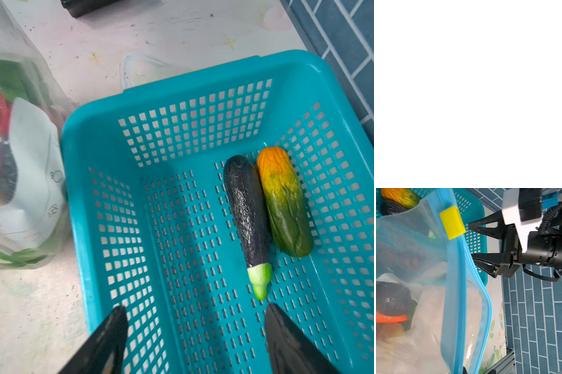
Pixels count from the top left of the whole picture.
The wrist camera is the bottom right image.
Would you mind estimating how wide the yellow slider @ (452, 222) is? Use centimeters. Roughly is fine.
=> 1 centimeter.
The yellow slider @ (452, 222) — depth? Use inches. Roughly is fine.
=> 3 inches.
